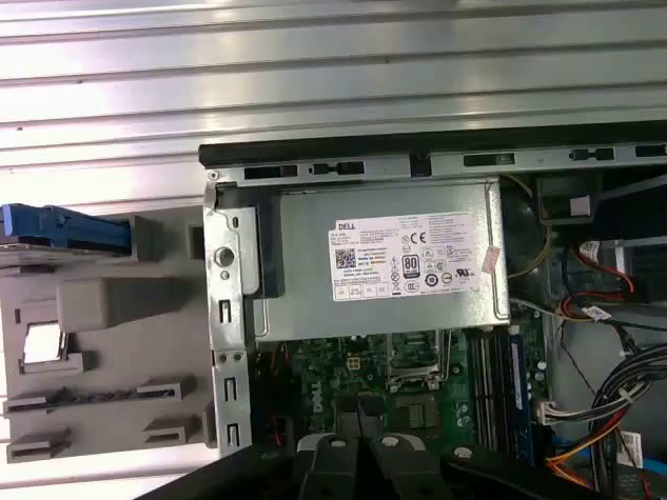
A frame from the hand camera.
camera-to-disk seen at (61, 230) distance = 24.4 centimetres
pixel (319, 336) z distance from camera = 21.7 centimetres
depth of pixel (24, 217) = 21.4 centimetres
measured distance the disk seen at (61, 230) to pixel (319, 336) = 16.6 centimetres
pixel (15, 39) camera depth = 38.1 centimetres
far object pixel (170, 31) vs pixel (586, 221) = pixel (170, 31)
